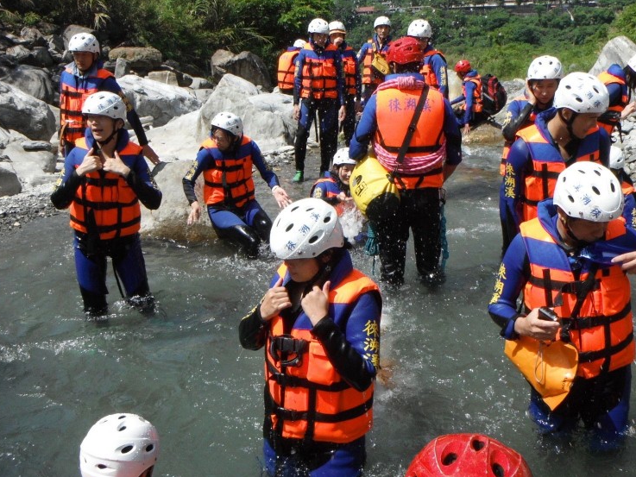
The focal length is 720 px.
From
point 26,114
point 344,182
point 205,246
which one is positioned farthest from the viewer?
point 26,114

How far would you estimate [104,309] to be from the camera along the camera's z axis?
6.27 m

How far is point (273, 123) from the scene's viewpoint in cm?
1373

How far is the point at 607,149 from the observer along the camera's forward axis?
16.4 ft

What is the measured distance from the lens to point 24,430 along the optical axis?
502 centimetres

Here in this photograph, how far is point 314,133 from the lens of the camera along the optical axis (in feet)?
48.7

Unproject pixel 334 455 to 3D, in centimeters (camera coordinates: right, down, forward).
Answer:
(8, 99, 333)

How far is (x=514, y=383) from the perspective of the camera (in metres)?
5.38

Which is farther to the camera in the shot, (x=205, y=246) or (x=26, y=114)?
(x=26, y=114)

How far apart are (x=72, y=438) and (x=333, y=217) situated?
112 inches

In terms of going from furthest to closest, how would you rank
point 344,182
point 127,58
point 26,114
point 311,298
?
1. point 127,58
2. point 26,114
3. point 344,182
4. point 311,298

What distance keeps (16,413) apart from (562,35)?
5623cm

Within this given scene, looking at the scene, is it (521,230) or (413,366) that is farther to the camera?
(413,366)

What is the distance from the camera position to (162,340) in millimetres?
6240

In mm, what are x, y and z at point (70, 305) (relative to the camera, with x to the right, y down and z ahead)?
(-2339, 635, 6945)

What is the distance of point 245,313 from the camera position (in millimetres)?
6779

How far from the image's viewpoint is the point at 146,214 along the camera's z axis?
29.8 ft

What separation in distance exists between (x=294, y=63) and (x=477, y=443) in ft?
41.5

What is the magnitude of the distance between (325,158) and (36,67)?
289 inches

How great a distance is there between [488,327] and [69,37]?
12.9m

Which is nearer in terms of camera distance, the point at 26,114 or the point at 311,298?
the point at 311,298

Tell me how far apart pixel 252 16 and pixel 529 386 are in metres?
17.9

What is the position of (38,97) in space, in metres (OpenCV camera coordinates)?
(-5.39, -2.73, 14.12)
